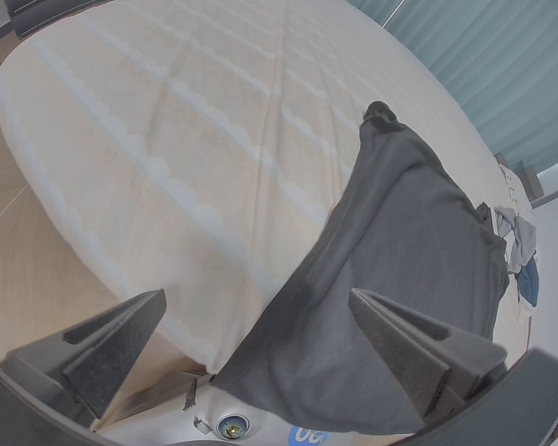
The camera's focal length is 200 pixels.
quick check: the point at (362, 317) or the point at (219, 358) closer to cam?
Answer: The point at (362, 317) is nearer.
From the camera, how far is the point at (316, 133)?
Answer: Maybe 210 millimetres.
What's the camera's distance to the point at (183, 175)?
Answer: Depth: 140 millimetres.
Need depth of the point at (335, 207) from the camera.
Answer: 195 millimetres, roughly.
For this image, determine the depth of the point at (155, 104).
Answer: Looks like 140 millimetres.
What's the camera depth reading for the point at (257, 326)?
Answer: The camera is 137 millimetres from the point at (257, 326).
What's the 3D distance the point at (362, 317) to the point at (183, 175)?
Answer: Close to 147 millimetres.
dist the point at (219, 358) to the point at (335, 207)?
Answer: Just about 163 millimetres.
